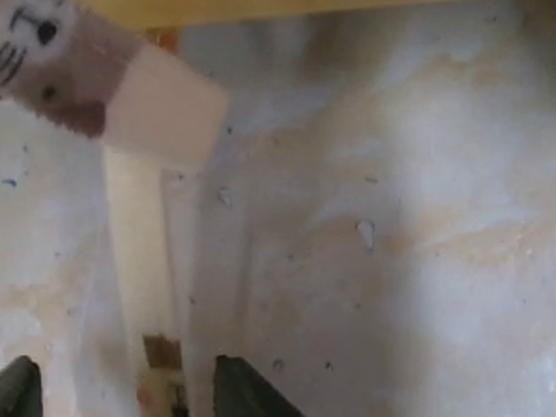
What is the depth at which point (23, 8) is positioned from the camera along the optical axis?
0.065 meters

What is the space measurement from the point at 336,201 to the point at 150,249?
0.127ft

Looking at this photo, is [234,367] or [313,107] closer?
[234,367]

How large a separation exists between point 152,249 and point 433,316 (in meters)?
0.056

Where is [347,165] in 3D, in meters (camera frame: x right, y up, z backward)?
(0.013, 0.008, -0.154)

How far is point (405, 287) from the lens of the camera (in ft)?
0.485

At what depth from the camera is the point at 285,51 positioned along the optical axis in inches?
6.31

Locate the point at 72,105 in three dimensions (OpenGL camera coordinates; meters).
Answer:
(-0.020, 0.010, -0.070)

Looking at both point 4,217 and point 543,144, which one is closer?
point 543,144

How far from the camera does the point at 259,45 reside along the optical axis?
0.531 ft

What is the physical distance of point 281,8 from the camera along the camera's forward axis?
10.5 cm

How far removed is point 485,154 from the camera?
149 millimetres

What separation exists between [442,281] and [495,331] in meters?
0.013

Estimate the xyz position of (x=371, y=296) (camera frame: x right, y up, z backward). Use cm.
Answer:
(1.8, -1.8, -14.9)

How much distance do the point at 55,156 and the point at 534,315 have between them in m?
0.106

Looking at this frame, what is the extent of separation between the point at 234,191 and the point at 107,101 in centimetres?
8.6

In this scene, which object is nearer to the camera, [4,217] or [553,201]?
[553,201]

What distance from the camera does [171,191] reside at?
0.525 ft

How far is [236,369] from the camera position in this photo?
0.132 metres

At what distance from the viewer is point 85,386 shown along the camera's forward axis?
0.157 meters
